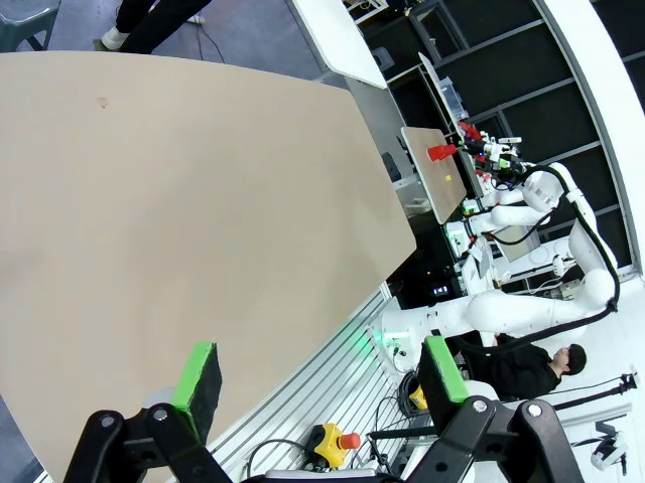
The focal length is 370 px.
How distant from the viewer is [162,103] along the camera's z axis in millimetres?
523

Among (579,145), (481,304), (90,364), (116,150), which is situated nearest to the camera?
(90,364)

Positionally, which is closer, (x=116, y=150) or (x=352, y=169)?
(x=116, y=150)

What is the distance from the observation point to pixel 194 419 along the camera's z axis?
0.336 ft

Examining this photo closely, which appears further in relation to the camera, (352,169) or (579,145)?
(579,145)

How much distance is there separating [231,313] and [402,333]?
0.692 m

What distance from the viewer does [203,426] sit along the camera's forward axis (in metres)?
0.110

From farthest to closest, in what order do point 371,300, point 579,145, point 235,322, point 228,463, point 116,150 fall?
point 579,145 → point 371,300 → point 228,463 → point 235,322 → point 116,150

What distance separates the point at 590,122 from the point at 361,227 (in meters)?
4.437

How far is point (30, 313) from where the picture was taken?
0.960 feet

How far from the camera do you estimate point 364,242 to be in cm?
92.5

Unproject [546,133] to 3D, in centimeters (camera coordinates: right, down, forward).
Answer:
(284.5, -144.5, 386.6)

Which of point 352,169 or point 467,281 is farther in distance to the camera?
point 467,281

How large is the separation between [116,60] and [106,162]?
0.627 ft

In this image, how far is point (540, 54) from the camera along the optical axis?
11.659 feet

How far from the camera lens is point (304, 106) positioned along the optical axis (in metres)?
0.896

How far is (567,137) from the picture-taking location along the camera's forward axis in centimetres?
373.5

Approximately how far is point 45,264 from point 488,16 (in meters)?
5.132

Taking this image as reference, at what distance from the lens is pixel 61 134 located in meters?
0.369

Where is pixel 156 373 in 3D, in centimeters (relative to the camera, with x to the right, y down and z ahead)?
(-20.1, 15.4, 39.6)

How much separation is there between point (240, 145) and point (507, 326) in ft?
2.699

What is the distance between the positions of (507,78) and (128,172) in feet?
15.614

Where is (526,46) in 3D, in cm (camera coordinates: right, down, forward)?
(257.7, -252.9, 360.3)
